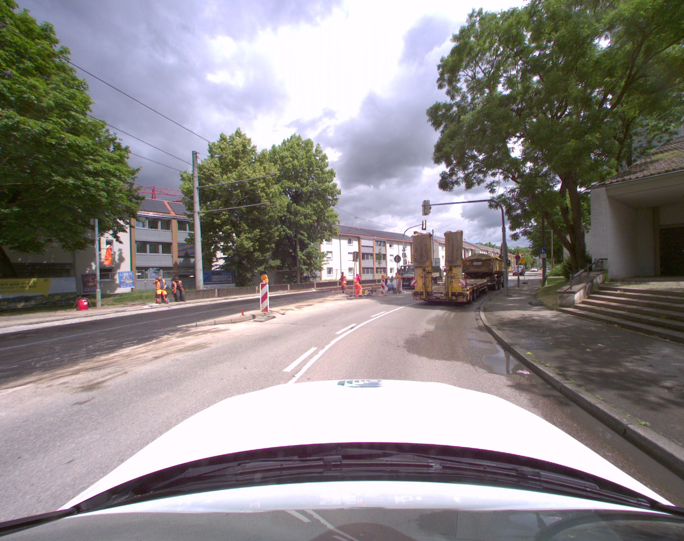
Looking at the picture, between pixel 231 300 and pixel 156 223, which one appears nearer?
pixel 231 300

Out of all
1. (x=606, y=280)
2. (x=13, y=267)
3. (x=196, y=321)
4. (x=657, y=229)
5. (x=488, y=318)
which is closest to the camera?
(x=488, y=318)

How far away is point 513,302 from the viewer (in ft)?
38.9

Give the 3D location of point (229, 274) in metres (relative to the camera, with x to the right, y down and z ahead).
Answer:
(-10.38, 0.37, 26.05)

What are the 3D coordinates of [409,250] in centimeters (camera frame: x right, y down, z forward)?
(1496, -436, 5945)

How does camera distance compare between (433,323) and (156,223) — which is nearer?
(433,323)

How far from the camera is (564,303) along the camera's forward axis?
9040mm

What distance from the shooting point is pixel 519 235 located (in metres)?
13.9

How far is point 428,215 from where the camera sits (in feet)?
60.5

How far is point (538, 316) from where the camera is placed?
8093 mm

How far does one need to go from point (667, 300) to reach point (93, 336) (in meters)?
14.9

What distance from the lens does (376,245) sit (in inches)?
2048

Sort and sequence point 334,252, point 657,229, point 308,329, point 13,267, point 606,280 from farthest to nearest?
point 334,252
point 13,267
point 657,229
point 606,280
point 308,329

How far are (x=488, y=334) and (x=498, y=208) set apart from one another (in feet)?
47.4

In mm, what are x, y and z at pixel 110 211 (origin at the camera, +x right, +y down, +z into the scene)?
(-12653, -3164, 15822)

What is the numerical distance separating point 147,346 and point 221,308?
6943 millimetres

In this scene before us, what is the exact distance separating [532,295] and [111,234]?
102 feet

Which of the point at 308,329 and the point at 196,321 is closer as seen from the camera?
the point at 308,329

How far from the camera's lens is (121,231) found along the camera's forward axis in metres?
24.1

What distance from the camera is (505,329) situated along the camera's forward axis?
6.63 metres

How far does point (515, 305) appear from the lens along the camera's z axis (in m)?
10.8

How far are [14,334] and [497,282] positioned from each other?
2602 cm

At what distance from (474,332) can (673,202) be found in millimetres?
14873
